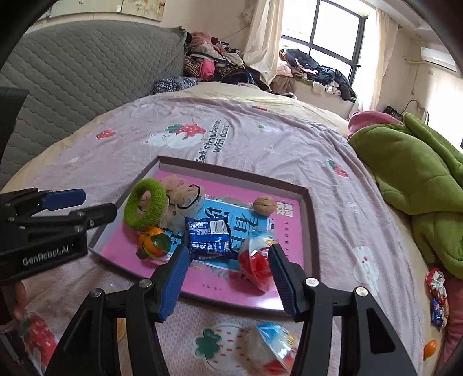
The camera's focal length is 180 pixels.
- Would a gripper moving from the red-and-white egg toy seen at <256, 256> to the tangerine seen at <153, 240> need to go leftward in the frame?
- yes
- If someone pokes the right side of the red-and-white egg toy seen at <256, 256> from the camera's perspective, does it slide closer or farther with respect to the beige scrunchie seen at <181, 189>?
- closer
- When shrinking the frame from the left edge only, which survives the crop longest, the walnut seen at <264, 204> or the beige scrunchie seen at <181, 189>?
- the walnut
